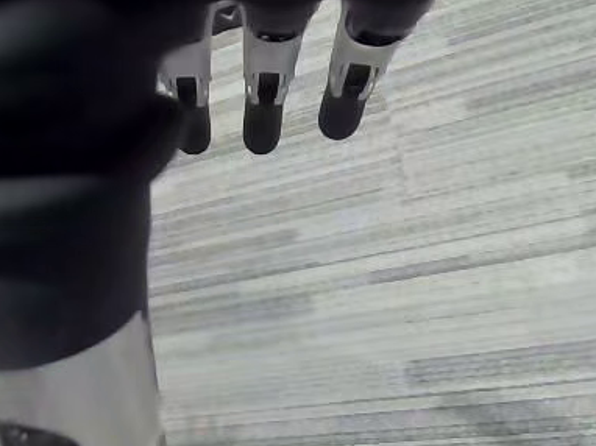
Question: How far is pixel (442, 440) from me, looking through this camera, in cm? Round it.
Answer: ~56 cm

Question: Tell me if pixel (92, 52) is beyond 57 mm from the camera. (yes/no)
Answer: No

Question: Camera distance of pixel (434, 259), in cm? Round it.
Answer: ~65 cm

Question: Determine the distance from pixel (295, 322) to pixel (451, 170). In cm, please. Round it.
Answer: ~30 cm

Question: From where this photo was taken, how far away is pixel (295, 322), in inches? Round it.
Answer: ~26 in

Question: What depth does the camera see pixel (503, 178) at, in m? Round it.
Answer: ~0.67 m

